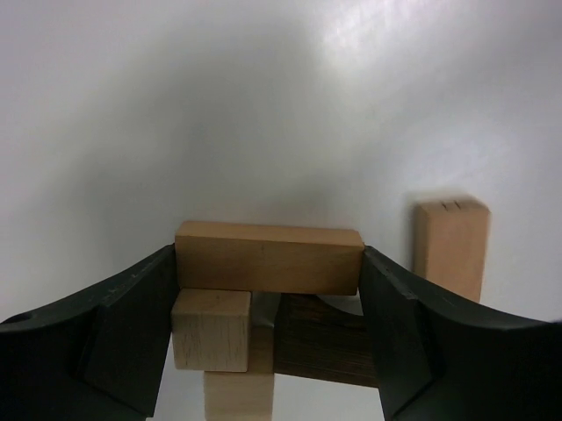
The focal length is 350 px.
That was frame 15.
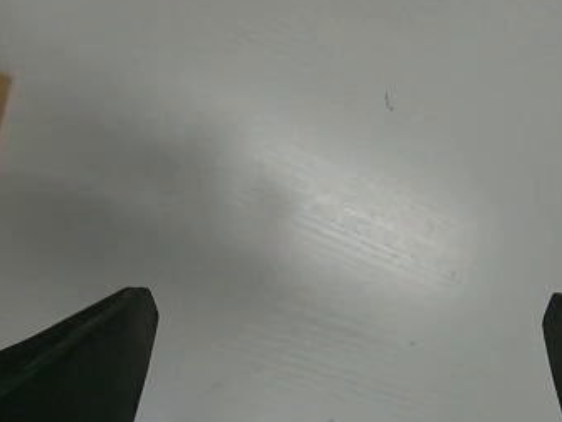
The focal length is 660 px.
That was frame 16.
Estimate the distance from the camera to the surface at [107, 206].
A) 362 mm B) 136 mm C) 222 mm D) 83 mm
A
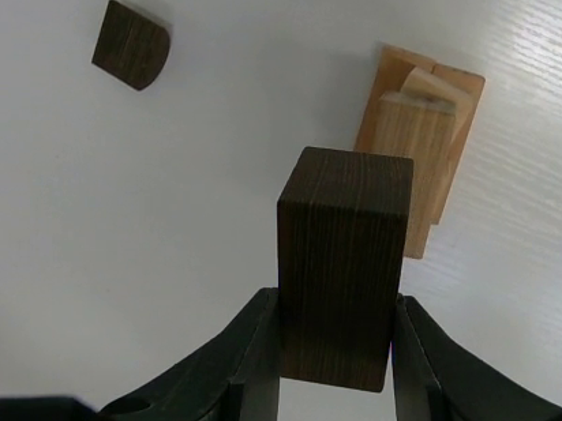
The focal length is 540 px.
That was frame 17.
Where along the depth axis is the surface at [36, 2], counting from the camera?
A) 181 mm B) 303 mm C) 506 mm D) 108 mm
B
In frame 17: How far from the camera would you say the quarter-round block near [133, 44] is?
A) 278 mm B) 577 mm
A
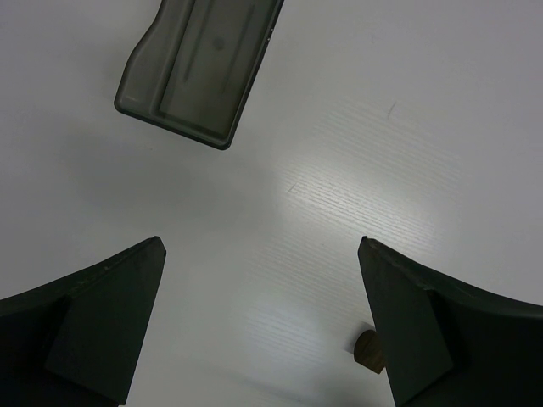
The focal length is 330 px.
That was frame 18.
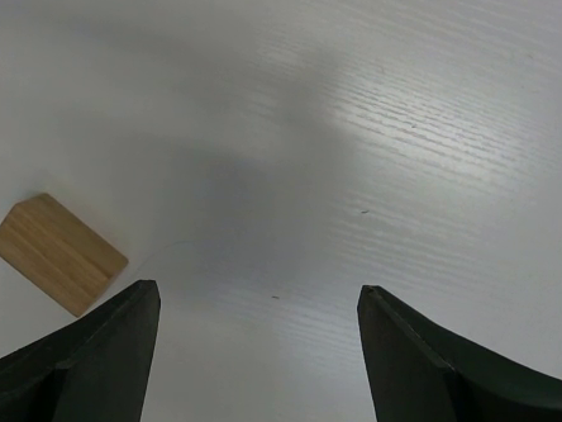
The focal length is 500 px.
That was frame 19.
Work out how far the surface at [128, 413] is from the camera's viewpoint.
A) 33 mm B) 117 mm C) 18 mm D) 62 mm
B
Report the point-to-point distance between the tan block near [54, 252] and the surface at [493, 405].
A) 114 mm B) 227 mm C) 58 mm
B
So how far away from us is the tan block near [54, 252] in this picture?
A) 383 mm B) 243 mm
B
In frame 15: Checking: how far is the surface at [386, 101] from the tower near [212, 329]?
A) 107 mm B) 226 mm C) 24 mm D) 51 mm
A
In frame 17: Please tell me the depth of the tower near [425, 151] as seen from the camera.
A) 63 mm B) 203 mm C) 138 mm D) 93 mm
B
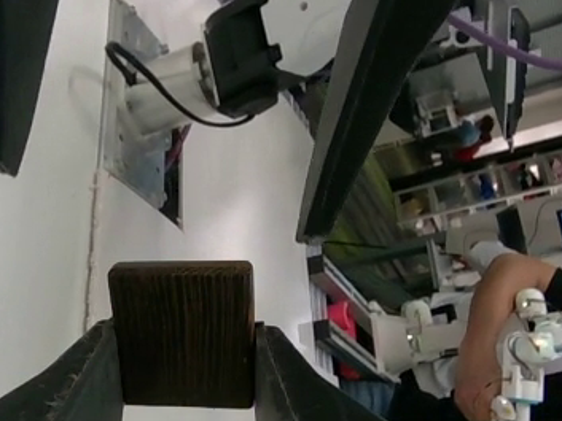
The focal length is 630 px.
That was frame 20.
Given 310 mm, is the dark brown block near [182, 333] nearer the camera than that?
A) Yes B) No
A
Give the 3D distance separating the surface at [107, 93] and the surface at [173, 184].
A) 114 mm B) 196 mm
A
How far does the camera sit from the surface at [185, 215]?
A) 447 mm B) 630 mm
B
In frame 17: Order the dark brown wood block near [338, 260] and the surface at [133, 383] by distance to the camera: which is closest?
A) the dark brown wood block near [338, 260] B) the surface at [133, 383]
A
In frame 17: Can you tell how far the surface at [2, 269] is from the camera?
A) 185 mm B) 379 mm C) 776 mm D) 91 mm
B
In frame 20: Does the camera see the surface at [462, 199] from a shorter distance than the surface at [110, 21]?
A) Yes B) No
B
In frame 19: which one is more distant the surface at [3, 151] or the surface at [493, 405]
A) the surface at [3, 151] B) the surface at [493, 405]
A
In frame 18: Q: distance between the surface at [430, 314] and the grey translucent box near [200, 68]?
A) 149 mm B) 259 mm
B
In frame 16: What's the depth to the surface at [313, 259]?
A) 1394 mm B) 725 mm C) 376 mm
C
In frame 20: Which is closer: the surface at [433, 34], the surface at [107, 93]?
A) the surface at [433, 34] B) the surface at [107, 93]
A
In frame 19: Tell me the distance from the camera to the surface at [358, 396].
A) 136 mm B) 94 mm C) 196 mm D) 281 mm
D
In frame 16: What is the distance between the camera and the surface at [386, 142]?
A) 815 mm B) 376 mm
B
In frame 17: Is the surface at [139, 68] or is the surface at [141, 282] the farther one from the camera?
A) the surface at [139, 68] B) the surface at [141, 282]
B
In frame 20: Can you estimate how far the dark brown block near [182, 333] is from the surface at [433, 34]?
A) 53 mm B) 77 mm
B
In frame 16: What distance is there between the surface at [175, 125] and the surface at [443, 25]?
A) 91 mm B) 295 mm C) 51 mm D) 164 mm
D
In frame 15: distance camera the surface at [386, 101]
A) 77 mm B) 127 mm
B
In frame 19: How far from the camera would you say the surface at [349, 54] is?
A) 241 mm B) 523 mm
A
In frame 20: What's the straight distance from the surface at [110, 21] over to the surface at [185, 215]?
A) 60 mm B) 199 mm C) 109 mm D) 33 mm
B
